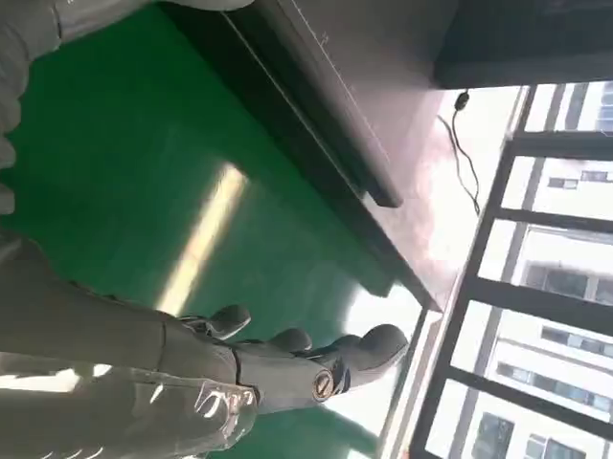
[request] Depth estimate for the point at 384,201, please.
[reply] The camera is 44.9 cm from the point at 384,201.
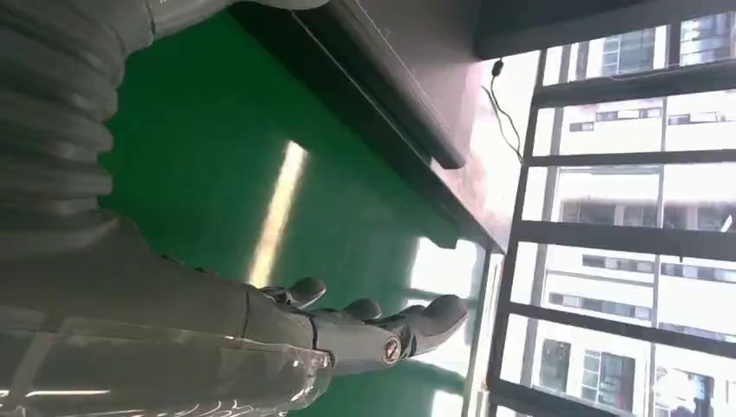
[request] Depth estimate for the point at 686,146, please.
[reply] The camera is 226.9 cm from the point at 686,146.
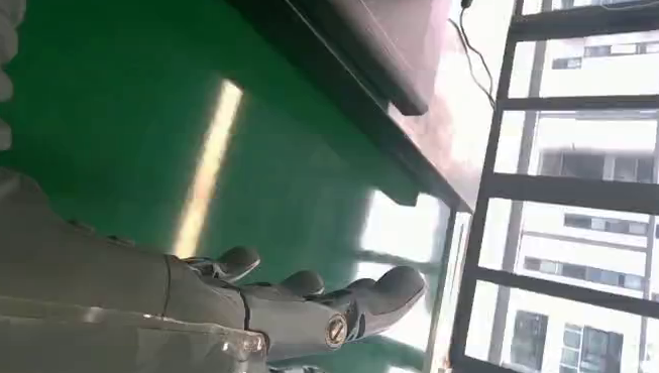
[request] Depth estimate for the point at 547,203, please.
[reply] The camera is 246.5 cm from the point at 547,203.
